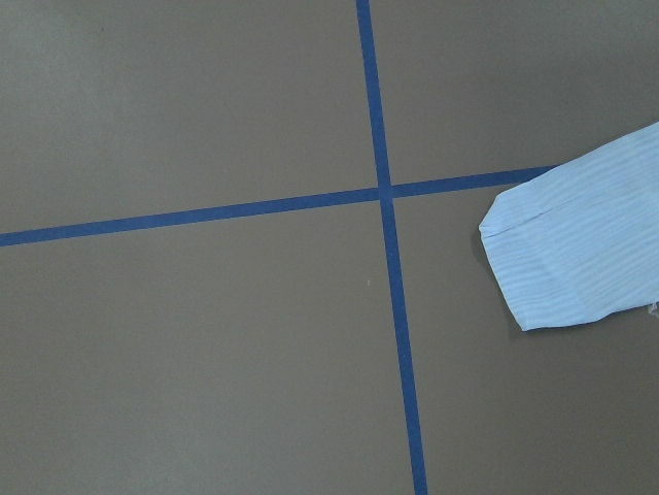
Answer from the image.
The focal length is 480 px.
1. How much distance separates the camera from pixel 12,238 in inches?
15.1 inches
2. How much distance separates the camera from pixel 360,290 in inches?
14.4 inches
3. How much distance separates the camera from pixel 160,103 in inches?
14.9 inches
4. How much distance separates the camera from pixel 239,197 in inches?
14.7 inches
